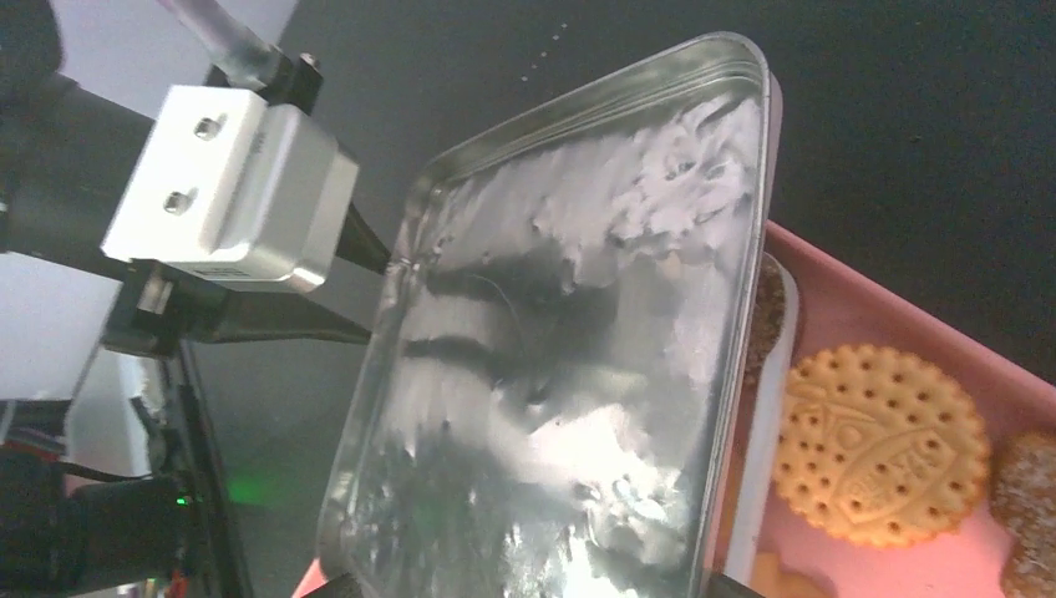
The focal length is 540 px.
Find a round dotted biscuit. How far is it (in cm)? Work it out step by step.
Position in the image: (882, 464)
Opposite edges: (870, 544), (898, 352)
Span in pixels = √((898 - 870)² + (544 - 352)²) = 194 px
True span ≈ 4.5 cm
Distance = focal length · true span / span in pixels = 540 · 4.5 / 194 = 12.5 cm
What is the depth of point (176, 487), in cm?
35.4
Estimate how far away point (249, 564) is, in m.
0.323
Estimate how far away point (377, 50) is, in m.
0.314
